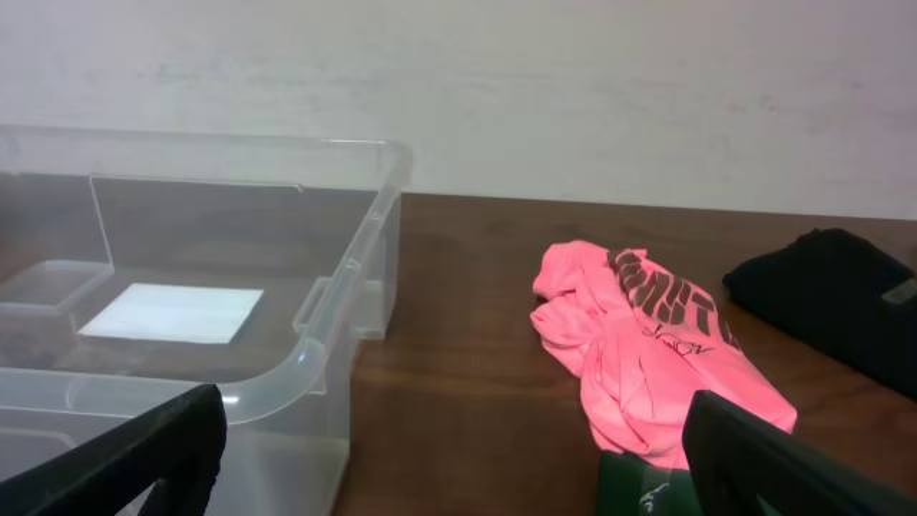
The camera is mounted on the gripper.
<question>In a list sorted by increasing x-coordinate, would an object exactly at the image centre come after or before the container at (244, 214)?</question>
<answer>After.</answer>
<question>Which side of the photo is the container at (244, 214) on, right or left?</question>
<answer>Left.</answer>
